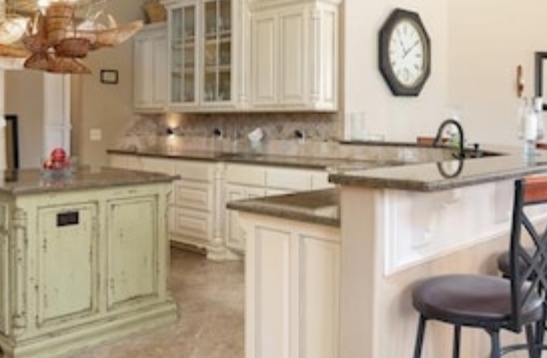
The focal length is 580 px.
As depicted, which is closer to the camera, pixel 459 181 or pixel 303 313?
pixel 459 181

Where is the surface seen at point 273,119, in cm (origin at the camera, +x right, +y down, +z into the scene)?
(2, -59, 550)

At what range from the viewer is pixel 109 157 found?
634 centimetres

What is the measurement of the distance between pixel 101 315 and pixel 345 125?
2468 mm

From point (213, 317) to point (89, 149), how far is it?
3309 millimetres

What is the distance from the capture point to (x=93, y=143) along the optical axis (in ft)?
20.7

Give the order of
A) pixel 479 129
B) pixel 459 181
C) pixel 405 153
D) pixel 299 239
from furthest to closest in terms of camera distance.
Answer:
pixel 479 129
pixel 405 153
pixel 299 239
pixel 459 181

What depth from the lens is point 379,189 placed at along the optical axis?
1.67m

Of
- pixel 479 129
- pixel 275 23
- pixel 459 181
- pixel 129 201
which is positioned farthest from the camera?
pixel 479 129

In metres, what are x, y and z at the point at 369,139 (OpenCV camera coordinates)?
(0.85, -0.36, 4.95)

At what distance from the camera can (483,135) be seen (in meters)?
5.97

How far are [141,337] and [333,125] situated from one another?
7.93ft

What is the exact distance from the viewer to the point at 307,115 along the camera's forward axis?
203 inches

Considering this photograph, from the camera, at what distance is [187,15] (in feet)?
18.5

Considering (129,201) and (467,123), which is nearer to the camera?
(129,201)

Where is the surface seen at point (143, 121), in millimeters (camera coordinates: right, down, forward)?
(-1447, -683, 6714)

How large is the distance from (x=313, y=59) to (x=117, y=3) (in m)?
2.77

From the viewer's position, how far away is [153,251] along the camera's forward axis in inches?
136

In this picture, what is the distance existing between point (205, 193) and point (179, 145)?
1.47 m

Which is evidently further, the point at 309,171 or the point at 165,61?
the point at 165,61

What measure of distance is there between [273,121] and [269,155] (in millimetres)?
346

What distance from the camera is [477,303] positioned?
1663 mm

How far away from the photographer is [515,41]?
229 inches
